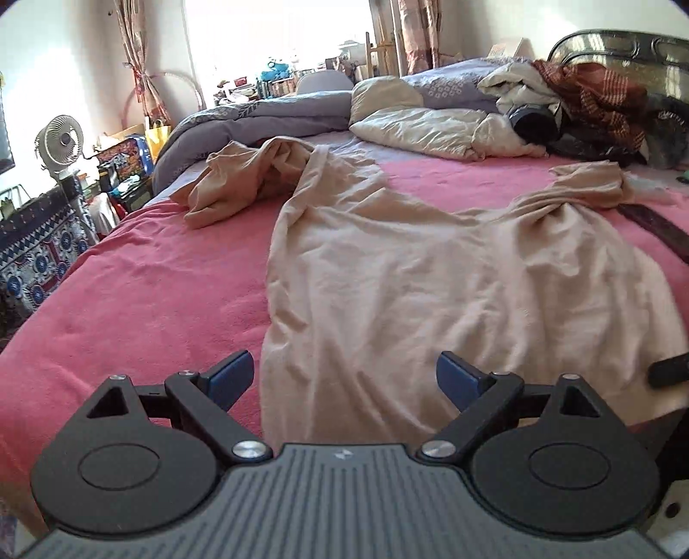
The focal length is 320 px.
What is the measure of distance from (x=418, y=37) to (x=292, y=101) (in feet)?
5.20

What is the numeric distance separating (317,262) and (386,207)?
114 mm

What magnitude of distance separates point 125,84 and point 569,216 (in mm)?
2880

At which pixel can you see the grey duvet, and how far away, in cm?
(259,121), 99.3 cm

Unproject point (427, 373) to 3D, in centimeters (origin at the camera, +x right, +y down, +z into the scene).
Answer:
(4.5, 5.2, 17.0)

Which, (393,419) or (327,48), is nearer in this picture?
(393,419)

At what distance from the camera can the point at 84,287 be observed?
320mm

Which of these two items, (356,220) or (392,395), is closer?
(392,395)

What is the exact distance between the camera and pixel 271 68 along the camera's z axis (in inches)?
98.13

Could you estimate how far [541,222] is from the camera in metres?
0.27

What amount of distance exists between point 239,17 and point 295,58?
2.384ft

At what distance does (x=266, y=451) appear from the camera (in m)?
0.06

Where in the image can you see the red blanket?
[142,293]

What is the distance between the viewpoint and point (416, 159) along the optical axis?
647 millimetres

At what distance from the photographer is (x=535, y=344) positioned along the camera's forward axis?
16.2 cm

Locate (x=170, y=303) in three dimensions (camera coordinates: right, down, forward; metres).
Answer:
(-0.168, 0.022, 0.277)

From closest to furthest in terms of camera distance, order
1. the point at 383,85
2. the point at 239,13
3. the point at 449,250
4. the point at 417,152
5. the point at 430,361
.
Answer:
the point at 430,361, the point at 449,250, the point at 417,152, the point at 383,85, the point at 239,13

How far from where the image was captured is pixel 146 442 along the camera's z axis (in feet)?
0.18

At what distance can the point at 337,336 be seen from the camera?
0.650 feet
